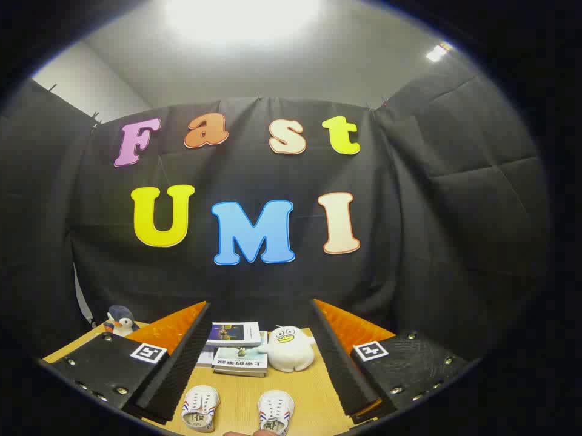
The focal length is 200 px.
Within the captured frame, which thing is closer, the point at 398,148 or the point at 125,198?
the point at 125,198

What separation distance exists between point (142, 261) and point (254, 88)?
2372 millimetres

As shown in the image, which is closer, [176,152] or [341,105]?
[176,152]

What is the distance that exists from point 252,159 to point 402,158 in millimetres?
741

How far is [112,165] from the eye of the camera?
0.713 meters

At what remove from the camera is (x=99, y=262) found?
0.650m

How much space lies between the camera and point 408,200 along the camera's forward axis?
825 millimetres

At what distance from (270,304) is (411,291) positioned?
65.6 cm

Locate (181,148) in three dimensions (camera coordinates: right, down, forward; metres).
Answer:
(-0.510, -0.397, 0.797)

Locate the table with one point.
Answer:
(242, 399)

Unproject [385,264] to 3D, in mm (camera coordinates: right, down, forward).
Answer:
(462, 245, 857)

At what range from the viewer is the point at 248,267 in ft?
2.646

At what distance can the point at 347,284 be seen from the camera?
86.0 centimetres

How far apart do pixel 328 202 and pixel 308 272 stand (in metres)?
0.364

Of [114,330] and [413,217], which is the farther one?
[413,217]

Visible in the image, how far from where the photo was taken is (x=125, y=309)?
1.394 ft

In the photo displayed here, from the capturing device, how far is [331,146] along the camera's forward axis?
90.9cm

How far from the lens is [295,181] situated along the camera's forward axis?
2.839ft
